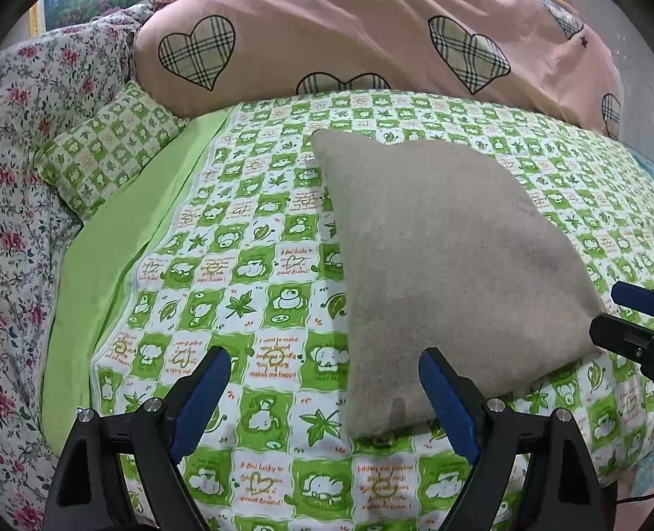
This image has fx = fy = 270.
From the viewpoint, the point at (x=172, y=172) is farther than the point at (x=312, y=216) by approximately 12.3 cm.
The straight-line distance between the point at (x=174, y=371) and the point at (x=441, y=407) is 20.4 cm.
Weighing the point at (x=174, y=371) against the point at (x=466, y=395) for camera distance, the nearer is the point at (x=466, y=395).
The distance between the camera and the point at (x=441, y=407) comes out to 8.2 cm.
Seen from the camera, the point at (x=370, y=327) lies at a depth of 15.1 cm.
Seen from the camera, the point at (x=394, y=199) lies at a depth of 19.8 cm.
